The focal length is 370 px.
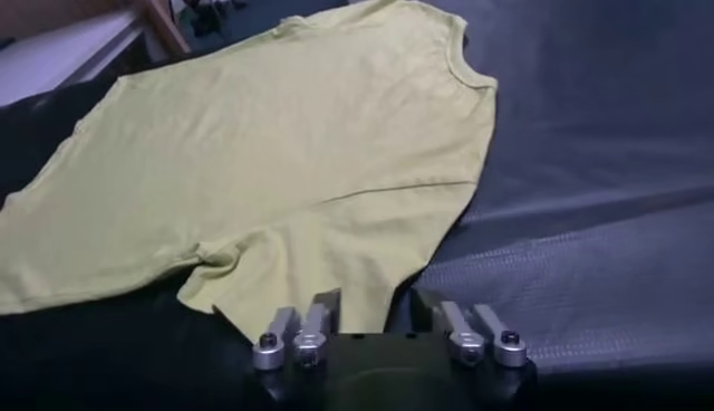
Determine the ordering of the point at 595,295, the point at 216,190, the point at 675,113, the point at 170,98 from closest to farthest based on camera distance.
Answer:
1. the point at 595,295
2. the point at 675,113
3. the point at 216,190
4. the point at 170,98

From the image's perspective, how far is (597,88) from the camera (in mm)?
314

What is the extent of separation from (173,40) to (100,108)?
75.6 cm

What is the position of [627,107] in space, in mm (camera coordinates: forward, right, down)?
(290, 214, -82)

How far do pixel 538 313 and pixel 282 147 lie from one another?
277 mm

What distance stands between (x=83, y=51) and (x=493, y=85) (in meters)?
1.124

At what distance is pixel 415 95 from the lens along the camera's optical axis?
37.9 cm

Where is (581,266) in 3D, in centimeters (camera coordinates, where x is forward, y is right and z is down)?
(21.8, 13.3, 3.3)

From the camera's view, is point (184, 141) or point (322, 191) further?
point (184, 141)

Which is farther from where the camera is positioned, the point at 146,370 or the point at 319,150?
the point at 319,150

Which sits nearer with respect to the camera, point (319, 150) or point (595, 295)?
point (595, 295)

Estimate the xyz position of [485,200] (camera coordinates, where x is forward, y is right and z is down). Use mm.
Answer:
(270, 93, -8)

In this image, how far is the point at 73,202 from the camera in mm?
429

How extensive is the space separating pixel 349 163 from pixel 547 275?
18.7 cm

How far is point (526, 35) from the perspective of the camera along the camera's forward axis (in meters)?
0.398

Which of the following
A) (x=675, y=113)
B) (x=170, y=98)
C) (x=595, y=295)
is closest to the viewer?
(x=595, y=295)

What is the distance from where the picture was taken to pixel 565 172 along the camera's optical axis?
0.874 ft

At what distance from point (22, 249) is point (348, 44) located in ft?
1.486

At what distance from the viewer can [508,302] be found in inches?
8.50

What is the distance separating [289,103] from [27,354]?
0.336m

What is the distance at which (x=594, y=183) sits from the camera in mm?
253

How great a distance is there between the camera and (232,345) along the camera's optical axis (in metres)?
0.249

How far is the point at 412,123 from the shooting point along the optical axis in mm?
350
